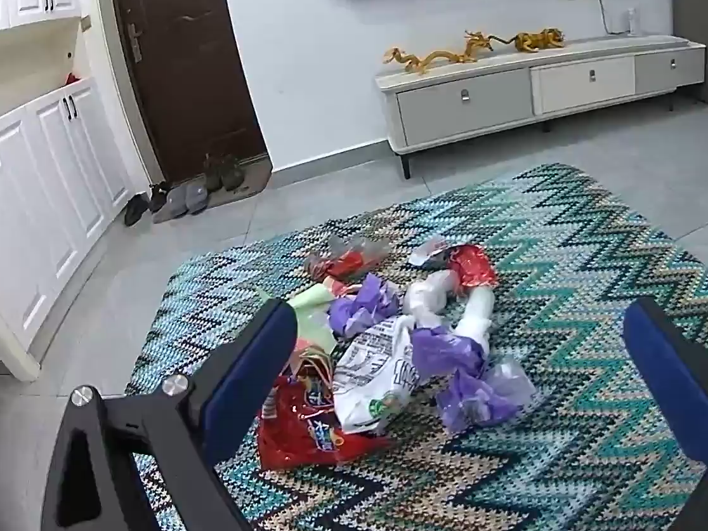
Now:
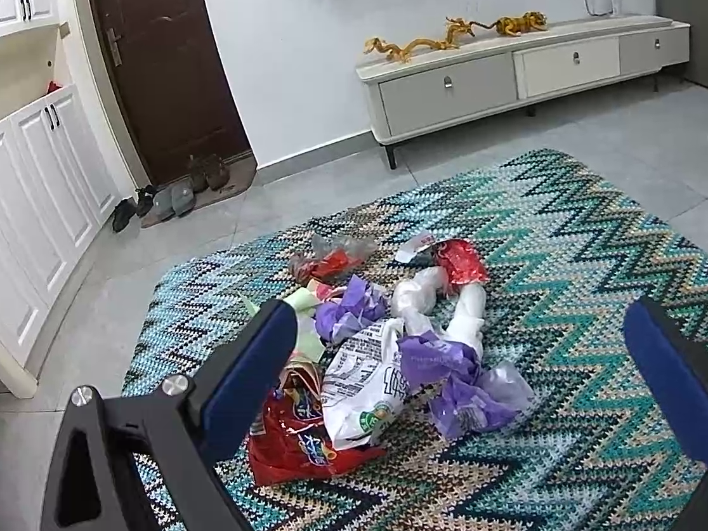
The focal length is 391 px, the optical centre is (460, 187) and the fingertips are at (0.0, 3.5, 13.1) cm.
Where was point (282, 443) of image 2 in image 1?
[292, 428]
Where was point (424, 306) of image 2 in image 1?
[435, 306]
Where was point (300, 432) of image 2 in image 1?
[310, 417]
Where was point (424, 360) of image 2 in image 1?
[434, 351]
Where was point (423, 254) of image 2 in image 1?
[436, 257]
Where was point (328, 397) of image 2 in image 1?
[339, 386]
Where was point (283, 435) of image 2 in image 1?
[294, 420]
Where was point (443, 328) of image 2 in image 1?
[452, 327]
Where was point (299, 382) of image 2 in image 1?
[312, 371]
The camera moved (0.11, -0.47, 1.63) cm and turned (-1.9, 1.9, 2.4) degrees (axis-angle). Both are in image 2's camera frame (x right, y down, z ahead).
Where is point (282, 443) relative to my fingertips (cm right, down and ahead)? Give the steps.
In image 1: (292, 428)
Lens distortion: too large to triangulate
Depth by eye ~ 18.2 cm
Right of the camera ~ -10.9 cm
Down from the camera ~ 15.6 cm
Offset = (right, down, depth) - fingertips = (-10.9, 15.6, 18.2) - (0.0, 3.5, 13.1) = (-10.9, 12.1, 5.1) cm
Between the fingers? no
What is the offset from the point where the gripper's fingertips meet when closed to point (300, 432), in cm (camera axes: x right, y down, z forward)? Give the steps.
In image 1: (310, 417)
Lens distortion: too large to triangulate
Depth by eye ~ 19.0 cm
Right of the camera ~ -9.8 cm
Down from the camera ~ 15.0 cm
Offset = (right, down, depth) - fingertips = (-9.8, 15.0, 19.0) - (0.0, 3.5, 13.1) = (-9.8, 11.5, 5.9) cm
Between the fingers? no
